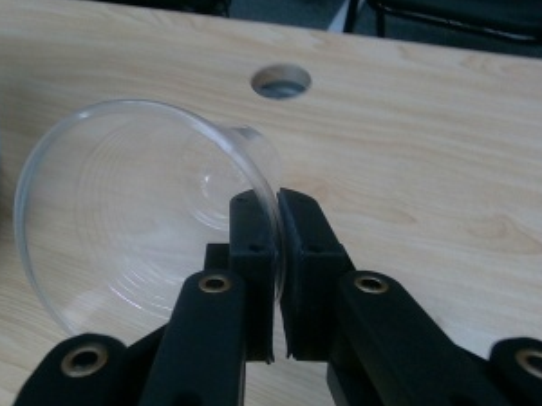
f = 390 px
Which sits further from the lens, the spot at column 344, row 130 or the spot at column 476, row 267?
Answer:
The spot at column 344, row 130, by depth.
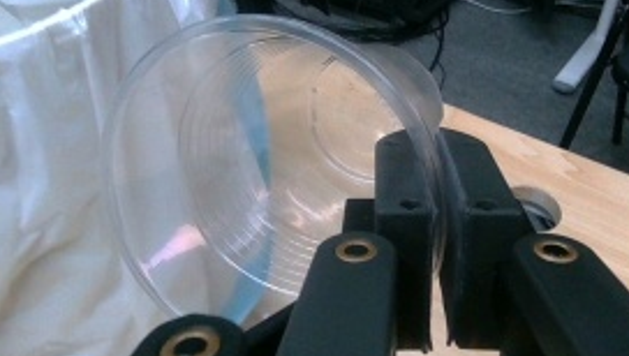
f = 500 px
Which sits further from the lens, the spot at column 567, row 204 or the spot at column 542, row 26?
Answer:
The spot at column 542, row 26, by depth.
